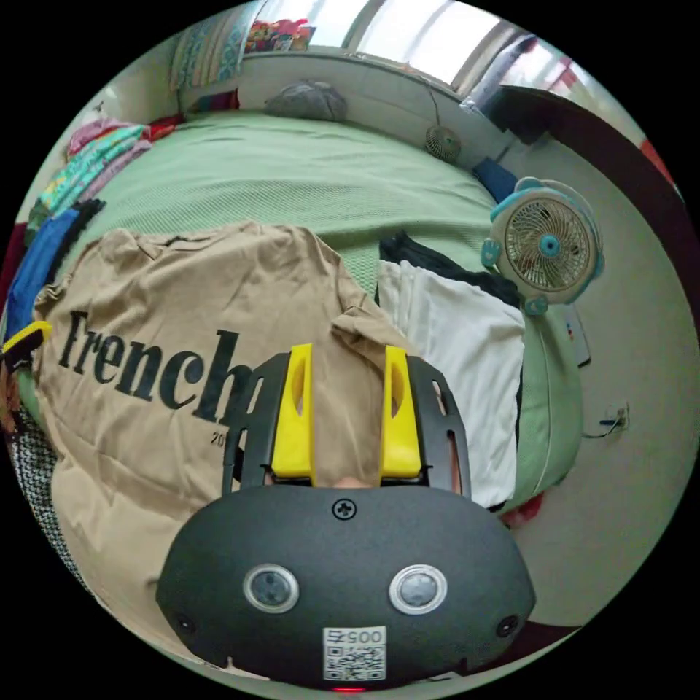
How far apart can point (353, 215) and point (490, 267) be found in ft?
1.129

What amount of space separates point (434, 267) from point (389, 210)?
0.572 ft

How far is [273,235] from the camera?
0.736 feet

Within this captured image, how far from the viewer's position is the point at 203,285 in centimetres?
19.5

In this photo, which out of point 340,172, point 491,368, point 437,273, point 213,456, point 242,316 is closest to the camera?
point 213,456

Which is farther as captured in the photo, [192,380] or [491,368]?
[491,368]

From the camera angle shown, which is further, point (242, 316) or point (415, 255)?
point (415, 255)

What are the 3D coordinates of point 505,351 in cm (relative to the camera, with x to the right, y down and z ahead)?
(23.0, -0.4, 25.4)

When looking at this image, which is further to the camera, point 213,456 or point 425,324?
point 425,324

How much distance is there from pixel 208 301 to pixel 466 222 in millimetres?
549

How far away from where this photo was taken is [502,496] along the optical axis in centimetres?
19.6

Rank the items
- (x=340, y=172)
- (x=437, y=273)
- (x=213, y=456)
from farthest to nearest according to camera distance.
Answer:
(x=340, y=172), (x=437, y=273), (x=213, y=456)

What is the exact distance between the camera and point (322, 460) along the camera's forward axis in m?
0.171

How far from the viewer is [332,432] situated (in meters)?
0.182

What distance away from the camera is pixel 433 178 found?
535mm

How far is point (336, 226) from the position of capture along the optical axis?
10.22 inches

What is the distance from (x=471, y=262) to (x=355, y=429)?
0.411 meters

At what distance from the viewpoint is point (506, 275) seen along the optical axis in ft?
1.246

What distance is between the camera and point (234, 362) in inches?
7.40

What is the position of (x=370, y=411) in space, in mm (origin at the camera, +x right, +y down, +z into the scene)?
(18, 56, 193)

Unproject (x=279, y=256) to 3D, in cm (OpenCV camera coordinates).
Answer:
(-8.9, -12.0, 22.5)

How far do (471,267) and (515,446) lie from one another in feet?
1.129

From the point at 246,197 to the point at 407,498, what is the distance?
42.6 cm
